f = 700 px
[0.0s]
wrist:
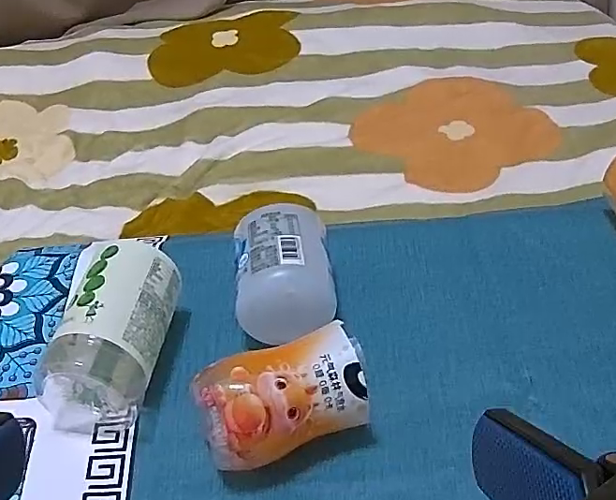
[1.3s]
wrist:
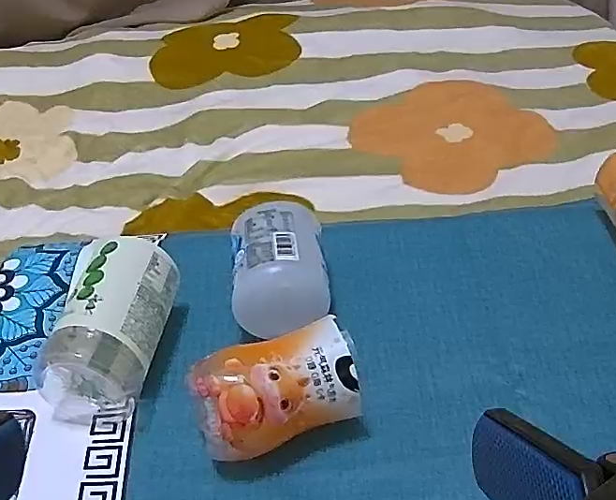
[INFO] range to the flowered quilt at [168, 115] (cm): 107.3
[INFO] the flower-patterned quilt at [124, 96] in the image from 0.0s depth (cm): 111.2
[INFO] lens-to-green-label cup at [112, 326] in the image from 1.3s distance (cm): 38.2
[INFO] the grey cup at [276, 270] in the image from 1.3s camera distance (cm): 41.3
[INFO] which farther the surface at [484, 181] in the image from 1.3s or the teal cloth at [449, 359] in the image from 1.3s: surface at [484, 181] in the image from 1.3s
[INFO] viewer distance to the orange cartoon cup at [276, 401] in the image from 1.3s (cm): 34.7
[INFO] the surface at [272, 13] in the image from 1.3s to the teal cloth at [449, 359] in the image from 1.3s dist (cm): 102.4
